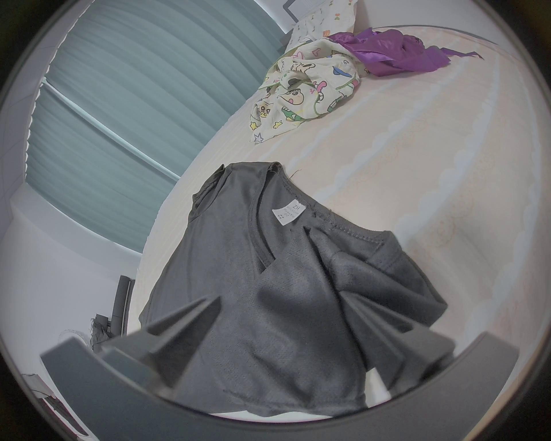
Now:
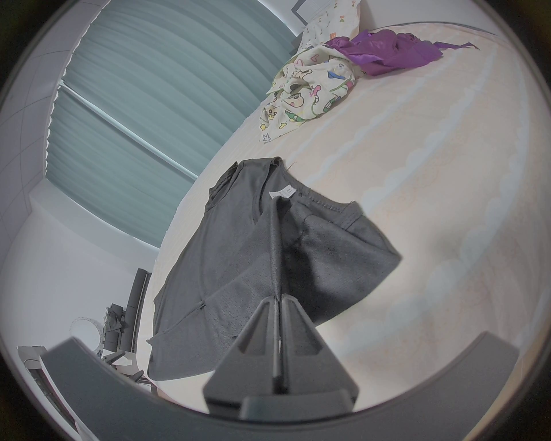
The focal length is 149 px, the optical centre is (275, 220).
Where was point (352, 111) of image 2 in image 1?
[364, 113]
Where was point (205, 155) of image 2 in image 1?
[187, 155]
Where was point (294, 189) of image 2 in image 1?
[302, 206]
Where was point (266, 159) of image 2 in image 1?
[261, 164]
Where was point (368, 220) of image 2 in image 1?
[408, 258]
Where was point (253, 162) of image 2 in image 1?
[244, 166]
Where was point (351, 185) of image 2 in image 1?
[379, 208]
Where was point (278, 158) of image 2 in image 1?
[277, 164]
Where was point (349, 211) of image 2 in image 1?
[384, 245]
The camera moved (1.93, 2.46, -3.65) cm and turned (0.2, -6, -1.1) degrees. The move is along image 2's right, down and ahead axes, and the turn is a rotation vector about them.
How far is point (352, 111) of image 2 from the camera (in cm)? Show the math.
Match in image 1: (364, 113)
Lens distortion: too large to triangulate
Depth: about 17.4 cm
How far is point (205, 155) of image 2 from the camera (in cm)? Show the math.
Match in image 1: (187, 155)
Lens distortion: too large to triangulate
Depth: about 144.6 cm
